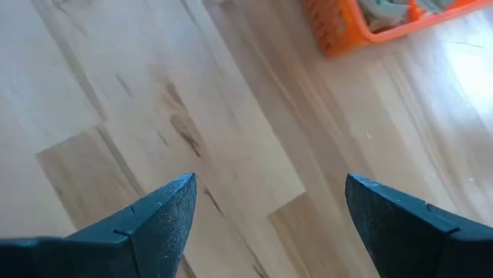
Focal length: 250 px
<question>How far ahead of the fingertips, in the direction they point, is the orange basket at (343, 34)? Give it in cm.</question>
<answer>6.6</answer>
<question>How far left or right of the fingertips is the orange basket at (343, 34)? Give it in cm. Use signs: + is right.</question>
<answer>4.5</answer>
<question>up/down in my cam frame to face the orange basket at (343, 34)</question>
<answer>up</answer>
